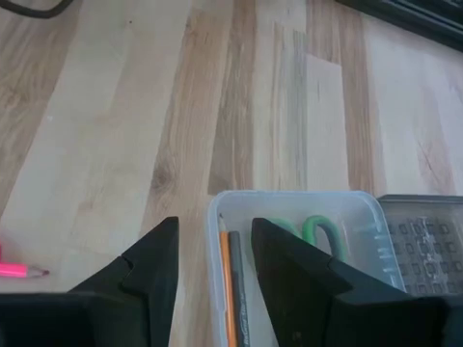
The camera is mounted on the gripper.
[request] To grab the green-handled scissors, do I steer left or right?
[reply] Right
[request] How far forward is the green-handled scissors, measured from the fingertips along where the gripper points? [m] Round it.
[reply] 0.12 m
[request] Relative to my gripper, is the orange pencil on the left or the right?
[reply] Right
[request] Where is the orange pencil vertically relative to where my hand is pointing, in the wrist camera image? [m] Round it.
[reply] 0.10 m down
